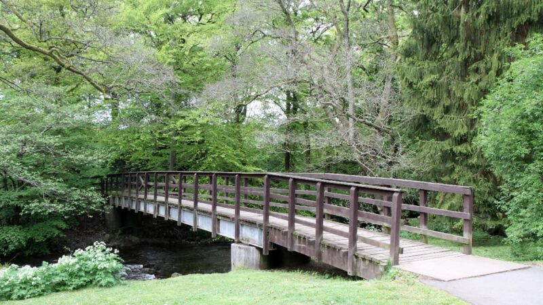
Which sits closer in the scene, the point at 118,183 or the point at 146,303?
the point at 146,303

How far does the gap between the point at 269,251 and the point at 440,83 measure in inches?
242

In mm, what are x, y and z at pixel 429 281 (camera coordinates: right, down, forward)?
(1923, 1565, 4762)

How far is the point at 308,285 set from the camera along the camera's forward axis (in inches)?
214

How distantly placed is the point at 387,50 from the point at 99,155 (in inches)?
479

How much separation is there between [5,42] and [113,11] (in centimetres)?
354

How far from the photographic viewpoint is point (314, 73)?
517 inches

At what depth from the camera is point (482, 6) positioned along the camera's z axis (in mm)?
9141

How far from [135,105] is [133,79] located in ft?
18.7

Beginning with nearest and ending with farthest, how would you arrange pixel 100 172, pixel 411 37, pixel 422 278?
pixel 422 278, pixel 411 37, pixel 100 172

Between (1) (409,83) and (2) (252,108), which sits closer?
(1) (409,83)

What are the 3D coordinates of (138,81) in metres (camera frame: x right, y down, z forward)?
(-3.97, -2.12, 11.67)

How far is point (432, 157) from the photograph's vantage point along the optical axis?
1031cm

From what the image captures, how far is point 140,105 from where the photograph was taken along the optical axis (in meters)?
16.2

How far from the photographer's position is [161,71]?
43.7ft

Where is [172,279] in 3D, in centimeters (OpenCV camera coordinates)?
(-201, 259, 799)

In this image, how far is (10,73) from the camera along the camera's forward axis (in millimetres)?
11867

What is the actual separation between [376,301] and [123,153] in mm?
18130

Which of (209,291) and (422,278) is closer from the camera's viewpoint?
(422,278)

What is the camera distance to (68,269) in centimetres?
754

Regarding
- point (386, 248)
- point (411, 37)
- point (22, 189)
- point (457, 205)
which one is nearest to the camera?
point (386, 248)

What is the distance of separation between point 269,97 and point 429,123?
8.64 m

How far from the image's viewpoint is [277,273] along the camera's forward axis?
7.58 m
